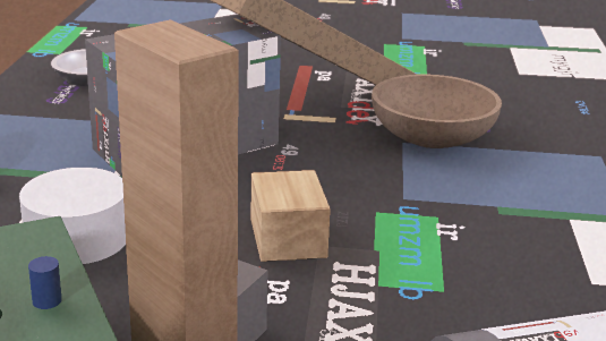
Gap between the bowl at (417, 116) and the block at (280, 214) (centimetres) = 9 centimeters
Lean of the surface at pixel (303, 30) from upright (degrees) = 0 deg
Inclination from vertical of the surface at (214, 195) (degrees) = 0 deg
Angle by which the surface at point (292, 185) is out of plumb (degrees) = 90 deg
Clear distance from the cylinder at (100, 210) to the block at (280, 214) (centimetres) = 6 centimeters
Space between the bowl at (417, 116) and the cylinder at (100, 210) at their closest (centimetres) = 17 centimeters
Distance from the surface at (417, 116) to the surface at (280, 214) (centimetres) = 20 centimeters
